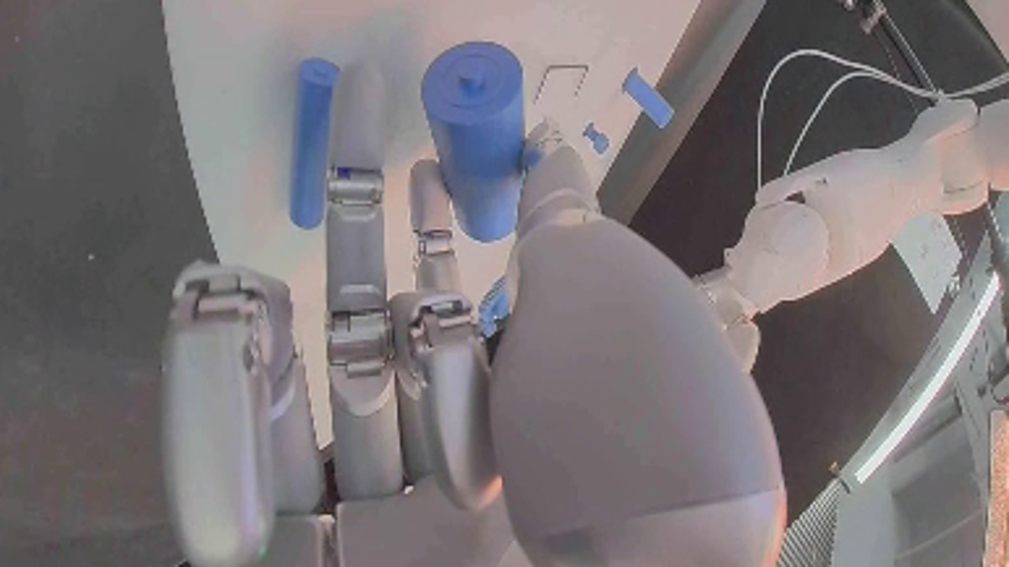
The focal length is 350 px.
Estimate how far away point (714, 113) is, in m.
0.659
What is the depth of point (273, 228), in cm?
12.2
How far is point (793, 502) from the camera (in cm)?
81.1
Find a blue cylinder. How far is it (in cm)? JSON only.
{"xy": [314, 82], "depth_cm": 9.0}
